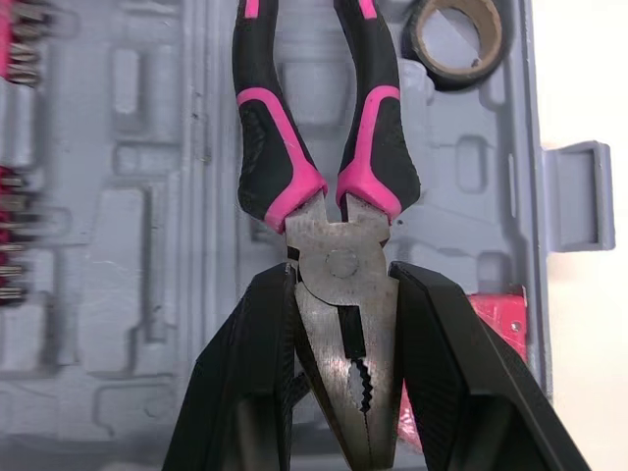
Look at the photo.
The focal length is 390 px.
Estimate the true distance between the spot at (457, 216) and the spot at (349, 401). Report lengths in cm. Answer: 10.1 cm
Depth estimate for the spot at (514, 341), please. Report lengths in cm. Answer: 14.2 cm
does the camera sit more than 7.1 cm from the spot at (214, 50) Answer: Yes
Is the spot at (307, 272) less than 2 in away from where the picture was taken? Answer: No
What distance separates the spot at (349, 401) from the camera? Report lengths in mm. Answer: 80 mm
